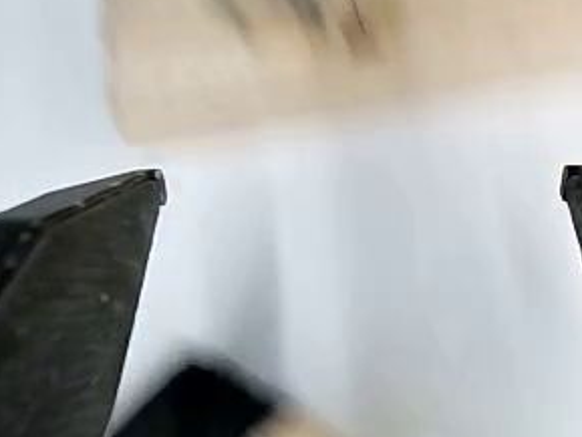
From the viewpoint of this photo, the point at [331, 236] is 16.9 centimetres away.
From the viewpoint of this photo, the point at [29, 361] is 6.8 centimetres away.
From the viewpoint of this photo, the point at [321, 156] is 17.4 centimetres away.
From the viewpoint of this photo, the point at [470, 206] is 16.9 centimetres away.
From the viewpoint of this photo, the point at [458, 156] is 17.2 centimetres away.
